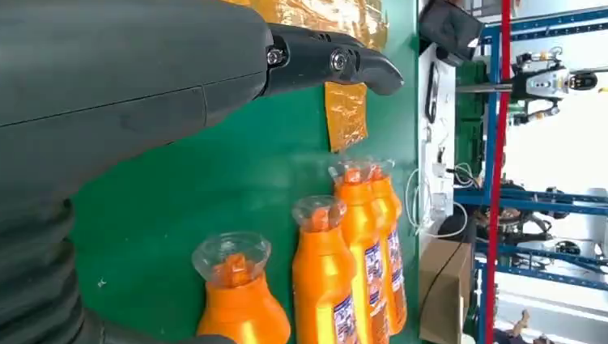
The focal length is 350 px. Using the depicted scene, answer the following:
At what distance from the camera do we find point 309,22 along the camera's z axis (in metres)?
0.411

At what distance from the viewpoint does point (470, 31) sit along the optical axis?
2.837 feet

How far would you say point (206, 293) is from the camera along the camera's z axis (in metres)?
0.302

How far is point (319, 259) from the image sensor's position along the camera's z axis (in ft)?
1.239

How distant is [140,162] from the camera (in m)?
0.243

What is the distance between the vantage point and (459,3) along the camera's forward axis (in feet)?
2.894
